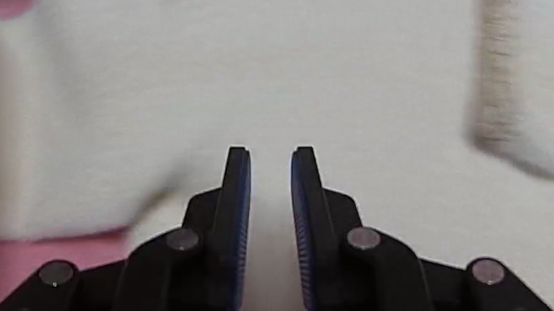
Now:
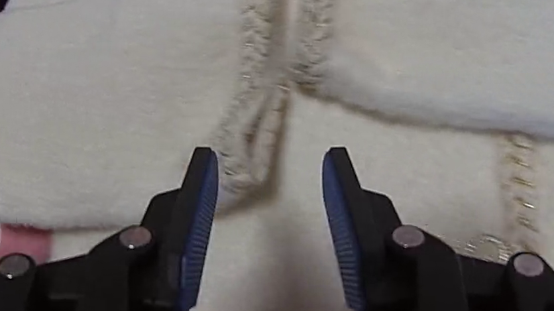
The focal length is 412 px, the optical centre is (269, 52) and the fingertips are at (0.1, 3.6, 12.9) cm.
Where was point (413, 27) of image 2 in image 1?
out of view
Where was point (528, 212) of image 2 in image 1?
out of view
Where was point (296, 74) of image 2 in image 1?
[484, 127]
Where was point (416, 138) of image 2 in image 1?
out of view
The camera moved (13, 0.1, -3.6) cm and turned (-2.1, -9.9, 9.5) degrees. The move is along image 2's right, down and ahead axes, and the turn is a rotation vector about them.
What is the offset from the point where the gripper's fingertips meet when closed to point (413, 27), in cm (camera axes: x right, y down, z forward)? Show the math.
Same point in image 1: out of view, so can't triangulate
Depth by eye ≈ 19.6 cm
Right of the camera ≈ 7.1 cm
Down from the camera ≈ -1.2 cm
From the fingertips = (right, down, depth) - fingertips = (7.1, -1.2, 19.6) - (0.1, 3.6, 12.9) = (7.0, -4.8, 6.7) cm
Would the fingertips close on that exact spot? no
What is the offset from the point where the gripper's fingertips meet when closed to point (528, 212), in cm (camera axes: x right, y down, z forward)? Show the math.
Same point in image 1: out of view, so can't triangulate
Depth by eye ≈ 14.7 cm
Right of the camera ≈ 11.6 cm
Down from the camera ≈ 7.2 cm
From the fingertips = (right, down, depth) - fingertips = (11.6, 7.2, 14.7) - (0.1, 3.6, 12.9) = (11.5, 3.6, 1.8) cm
Would the fingertips close on that exact spot? no
